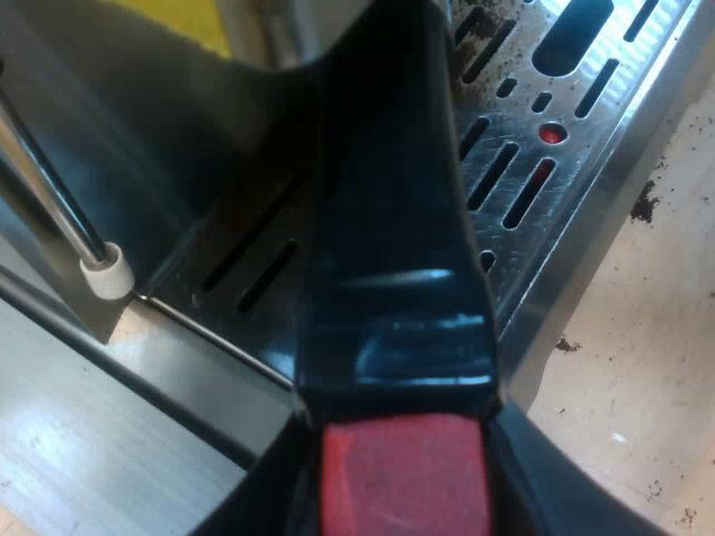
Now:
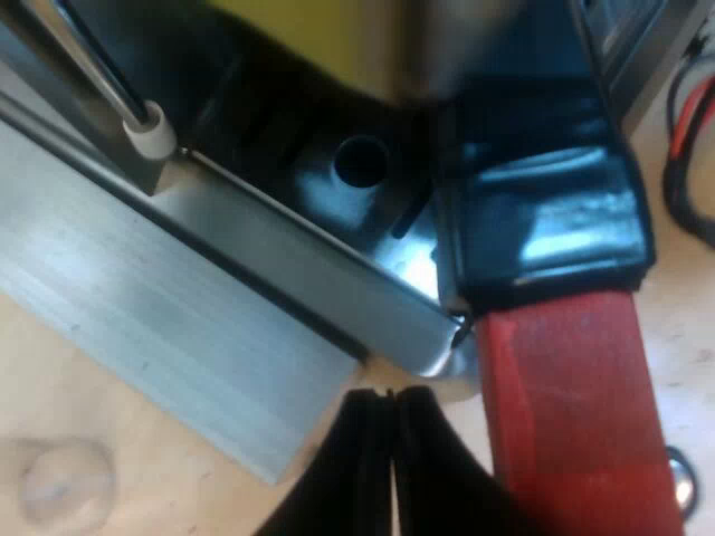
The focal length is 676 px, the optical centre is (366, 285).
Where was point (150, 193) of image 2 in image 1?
[105, 341]
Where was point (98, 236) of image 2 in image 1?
[46, 384]
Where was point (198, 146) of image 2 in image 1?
[157, 293]
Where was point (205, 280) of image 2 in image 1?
[152, 429]
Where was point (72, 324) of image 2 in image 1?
[5, 478]
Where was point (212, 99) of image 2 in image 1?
[175, 250]
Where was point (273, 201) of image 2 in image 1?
[229, 344]
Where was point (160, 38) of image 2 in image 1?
[124, 183]
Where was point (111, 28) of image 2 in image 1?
[73, 166]
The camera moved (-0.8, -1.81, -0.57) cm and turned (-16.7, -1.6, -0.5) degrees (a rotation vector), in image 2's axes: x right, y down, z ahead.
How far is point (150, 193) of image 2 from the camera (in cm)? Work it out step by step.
In image 1: (105, 341)
Lens distortion: small
Without the rotation = (105, 341) rotated by (16.7, 1.6, 0.5) degrees = (122, 140)
Parallax in y = 140 - 193 = -53 px
Pixels from centre = 140 - 285 = -145 px
Depth = (focal length * move down - pixels from centre * move ahead) / parallax = (676 * (-1.81) - (-145) * (-0.57)) / (-53) = (-1223.56 - 82.65) / (-53) = -1306.21 / (-53) = 24.6 cm
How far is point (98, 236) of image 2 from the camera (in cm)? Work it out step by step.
In image 1: (46, 384)
Lens distortion: small
Without the rotation = (46, 384) rotated by (16.7, 1.6, 0.5) degrees = (69, 183)
Parallax in y = 183 - 236 = -53 px
Pixels from centre = 183 - 285 = -102 px
Depth = (focal length * move down - pixels from centre * move ahead) / parallax = (676 * (-1.81) - (-102) * (-0.57)) / (-53) = (-1223.56 - 58.14) / (-53) = -1281.7 / (-53) = 24.2 cm
